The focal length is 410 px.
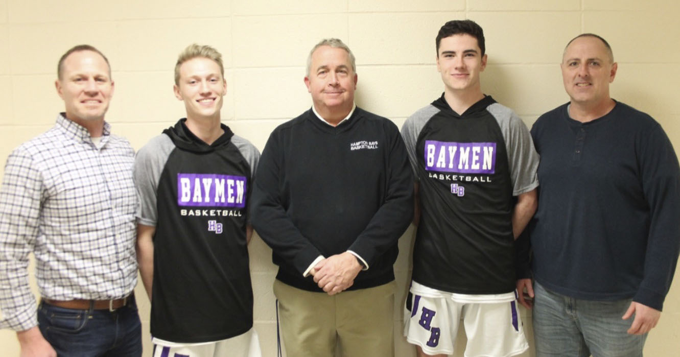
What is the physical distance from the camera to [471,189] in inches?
74.3

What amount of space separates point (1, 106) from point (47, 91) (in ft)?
0.86

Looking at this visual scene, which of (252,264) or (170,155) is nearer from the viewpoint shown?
(170,155)

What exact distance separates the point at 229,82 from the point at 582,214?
1825mm

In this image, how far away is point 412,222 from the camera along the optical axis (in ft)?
7.11

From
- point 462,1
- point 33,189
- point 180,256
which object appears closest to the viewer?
point 33,189

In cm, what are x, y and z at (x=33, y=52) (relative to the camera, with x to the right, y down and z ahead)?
(-165, -68, 224)

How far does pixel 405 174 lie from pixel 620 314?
109 cm

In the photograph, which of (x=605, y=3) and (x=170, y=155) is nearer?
(x=170, y=155)

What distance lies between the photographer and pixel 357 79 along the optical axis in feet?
7.04

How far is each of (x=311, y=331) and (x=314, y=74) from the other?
1.17 meters

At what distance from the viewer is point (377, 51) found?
2.22 metres

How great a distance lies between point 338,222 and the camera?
5.95 ft

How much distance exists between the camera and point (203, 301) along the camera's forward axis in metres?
1.79

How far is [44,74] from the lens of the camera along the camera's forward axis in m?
2.24

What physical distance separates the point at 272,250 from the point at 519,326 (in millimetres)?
1284

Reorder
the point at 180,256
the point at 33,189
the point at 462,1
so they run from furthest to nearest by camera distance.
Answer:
the point at 462,1 > the point at 180,256 > the point at 33,189

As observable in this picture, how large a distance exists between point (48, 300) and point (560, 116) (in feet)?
7.69

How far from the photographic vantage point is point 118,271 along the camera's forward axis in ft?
5.49

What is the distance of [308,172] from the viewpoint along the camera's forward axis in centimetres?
184

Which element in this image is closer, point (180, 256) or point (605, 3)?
point (180, 256)

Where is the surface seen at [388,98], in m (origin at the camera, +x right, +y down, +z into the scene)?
(0.26, -0.43, 2.24)

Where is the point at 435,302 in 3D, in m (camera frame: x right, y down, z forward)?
(0.44, 0.58, 1.94)
